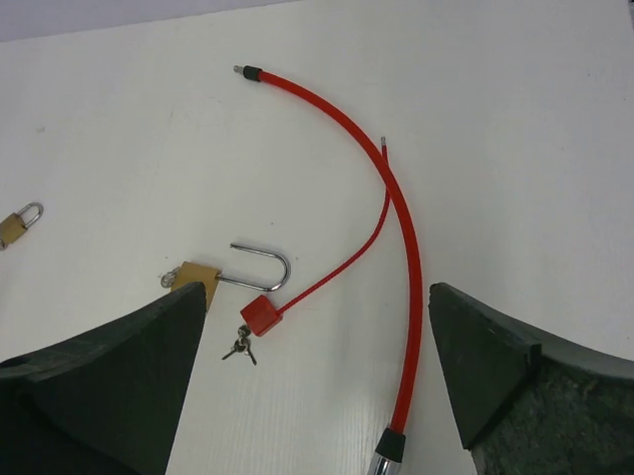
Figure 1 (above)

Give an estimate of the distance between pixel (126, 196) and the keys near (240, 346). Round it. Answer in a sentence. That's roughly 11 inches.
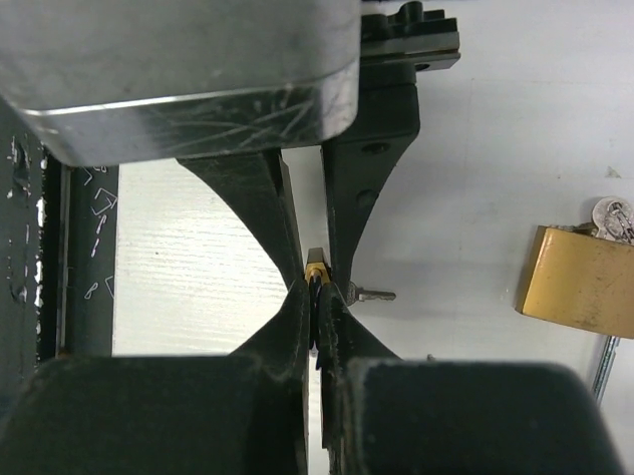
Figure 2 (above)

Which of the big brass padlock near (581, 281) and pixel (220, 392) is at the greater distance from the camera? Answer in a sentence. The big brass padlock near (581, 281) is farther.
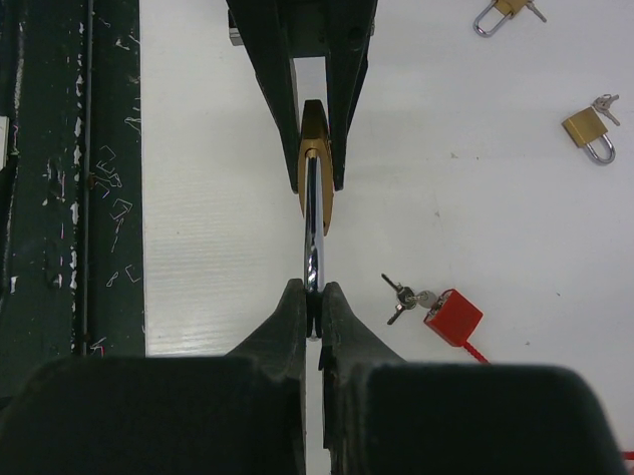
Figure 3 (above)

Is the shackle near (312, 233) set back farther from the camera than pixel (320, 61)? No
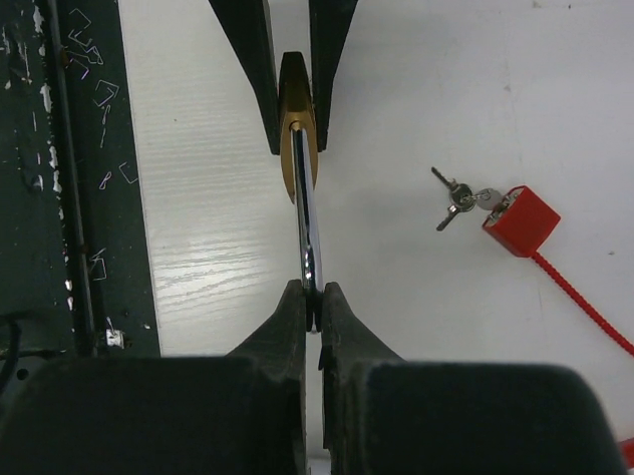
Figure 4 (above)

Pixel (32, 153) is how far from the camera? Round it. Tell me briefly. Around 9 inches.
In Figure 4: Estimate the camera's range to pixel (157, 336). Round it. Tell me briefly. Roughly 9 inches from the viewpoint.
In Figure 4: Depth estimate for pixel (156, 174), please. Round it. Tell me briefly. Approximately 9 inches.
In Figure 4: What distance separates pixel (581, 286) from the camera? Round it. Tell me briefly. Somewhere near 10 inches.
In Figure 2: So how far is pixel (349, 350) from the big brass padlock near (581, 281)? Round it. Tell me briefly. Around 6 inches, point to point.
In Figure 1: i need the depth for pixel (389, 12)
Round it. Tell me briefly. Roughly 21 inches from the viewpoint.
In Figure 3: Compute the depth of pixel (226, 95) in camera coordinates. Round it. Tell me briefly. 13 inches, roughly.
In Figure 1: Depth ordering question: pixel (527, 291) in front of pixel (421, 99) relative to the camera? Yes
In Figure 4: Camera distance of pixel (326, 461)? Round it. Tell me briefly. 9 inches, roughly.
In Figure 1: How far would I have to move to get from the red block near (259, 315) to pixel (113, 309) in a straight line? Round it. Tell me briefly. About 8 inches.
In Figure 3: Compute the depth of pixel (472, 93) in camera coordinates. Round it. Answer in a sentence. It's about 15 inches away.
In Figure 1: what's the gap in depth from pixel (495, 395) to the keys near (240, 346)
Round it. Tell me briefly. By about 13 inches.
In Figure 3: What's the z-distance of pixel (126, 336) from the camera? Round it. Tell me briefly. 11 inches or so.
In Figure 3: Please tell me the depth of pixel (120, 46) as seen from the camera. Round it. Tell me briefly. 14 inches.
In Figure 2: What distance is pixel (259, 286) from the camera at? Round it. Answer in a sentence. It's 9 inches away.
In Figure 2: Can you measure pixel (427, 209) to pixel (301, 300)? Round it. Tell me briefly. Roughly 4 inches in a straight line.
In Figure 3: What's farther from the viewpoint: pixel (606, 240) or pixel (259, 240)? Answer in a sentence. Pixel (606, 240) is further away.
